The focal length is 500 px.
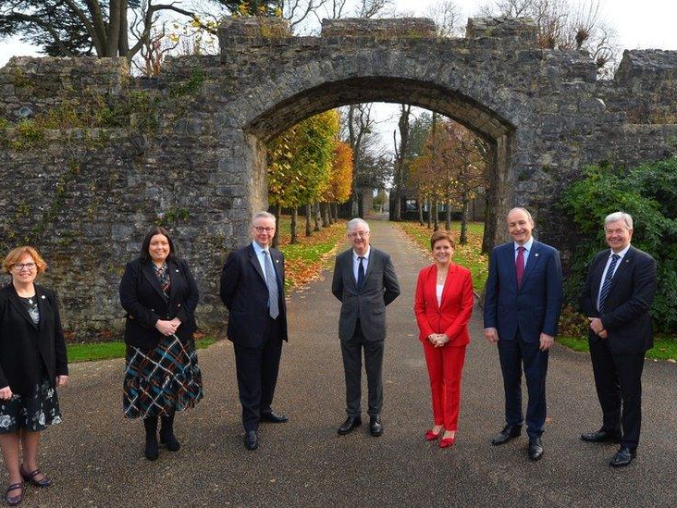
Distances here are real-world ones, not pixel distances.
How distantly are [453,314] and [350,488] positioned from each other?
1.55 meters

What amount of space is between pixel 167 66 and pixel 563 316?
23.7 feet

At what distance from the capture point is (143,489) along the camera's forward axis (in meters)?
3.76

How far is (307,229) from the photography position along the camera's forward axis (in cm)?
2752

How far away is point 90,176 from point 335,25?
14.4 ft

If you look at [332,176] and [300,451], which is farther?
[332,176]

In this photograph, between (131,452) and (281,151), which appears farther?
(281,151)

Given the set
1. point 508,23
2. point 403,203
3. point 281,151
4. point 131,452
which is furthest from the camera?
point 403,203

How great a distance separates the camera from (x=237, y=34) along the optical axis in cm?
778

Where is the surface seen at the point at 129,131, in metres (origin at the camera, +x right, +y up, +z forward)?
(-3.13, 1.85, 7.95)

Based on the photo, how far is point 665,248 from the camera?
6924 millimetres

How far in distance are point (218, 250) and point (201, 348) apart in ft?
5.11

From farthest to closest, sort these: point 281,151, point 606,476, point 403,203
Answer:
1. point 403,203
2. point 281,151
3. point 606,476

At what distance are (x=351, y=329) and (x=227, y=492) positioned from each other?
160cm

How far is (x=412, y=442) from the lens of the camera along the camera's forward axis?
4.24 meters

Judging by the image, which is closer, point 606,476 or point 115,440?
point 606,476

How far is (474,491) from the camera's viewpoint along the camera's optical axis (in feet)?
11.4

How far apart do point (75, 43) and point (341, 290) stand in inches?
705

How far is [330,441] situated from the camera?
14.3ft

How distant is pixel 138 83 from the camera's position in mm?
8133

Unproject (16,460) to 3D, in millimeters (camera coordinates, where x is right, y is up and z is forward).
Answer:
(-2261, -1457, 3780)

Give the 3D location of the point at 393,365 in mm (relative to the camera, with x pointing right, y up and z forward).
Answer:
(715, -1436, 6430)

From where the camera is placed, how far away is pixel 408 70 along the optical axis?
25.0 ft
